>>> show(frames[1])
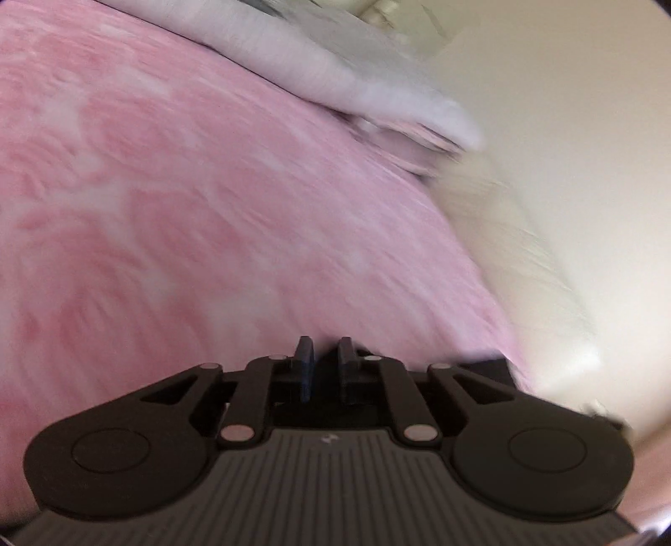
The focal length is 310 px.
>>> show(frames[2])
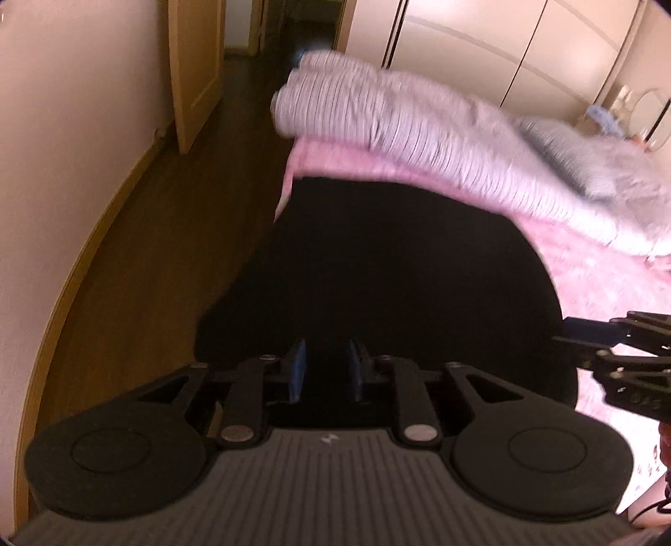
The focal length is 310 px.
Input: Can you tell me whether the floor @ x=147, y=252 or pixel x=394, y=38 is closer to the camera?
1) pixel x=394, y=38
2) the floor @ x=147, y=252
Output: 2
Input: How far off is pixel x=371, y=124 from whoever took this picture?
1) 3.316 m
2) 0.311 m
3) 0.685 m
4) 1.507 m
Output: 3
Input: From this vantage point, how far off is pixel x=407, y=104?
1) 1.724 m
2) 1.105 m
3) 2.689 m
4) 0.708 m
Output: 4
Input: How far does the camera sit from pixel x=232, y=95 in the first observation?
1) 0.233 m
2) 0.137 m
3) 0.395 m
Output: 3
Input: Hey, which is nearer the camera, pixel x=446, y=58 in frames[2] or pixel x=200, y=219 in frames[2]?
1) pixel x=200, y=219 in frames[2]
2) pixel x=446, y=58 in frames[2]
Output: 1
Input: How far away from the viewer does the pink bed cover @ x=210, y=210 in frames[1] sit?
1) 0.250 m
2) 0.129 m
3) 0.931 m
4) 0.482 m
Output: 1
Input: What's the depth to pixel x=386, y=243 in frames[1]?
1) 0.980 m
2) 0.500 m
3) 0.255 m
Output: 2
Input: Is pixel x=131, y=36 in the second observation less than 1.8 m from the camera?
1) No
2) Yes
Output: 2
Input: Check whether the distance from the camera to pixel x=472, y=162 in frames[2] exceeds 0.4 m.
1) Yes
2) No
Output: 1
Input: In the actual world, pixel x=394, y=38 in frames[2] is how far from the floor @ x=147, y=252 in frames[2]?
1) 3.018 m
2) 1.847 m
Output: 2
